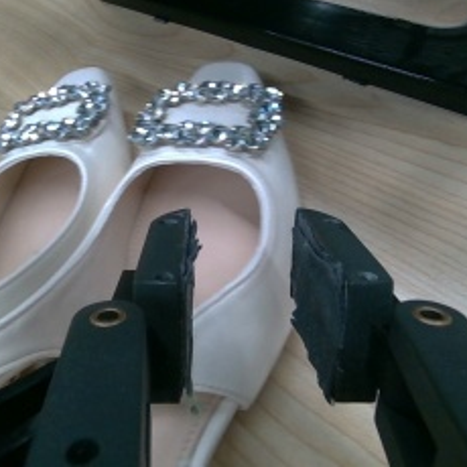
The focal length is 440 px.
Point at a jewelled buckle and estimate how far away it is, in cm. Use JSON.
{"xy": [240, 137], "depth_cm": 15.9}
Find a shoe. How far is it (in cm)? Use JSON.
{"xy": [39, 197], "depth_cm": 20.4}
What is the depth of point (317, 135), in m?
0.20
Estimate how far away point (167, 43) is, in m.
0.26
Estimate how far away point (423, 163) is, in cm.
17.7
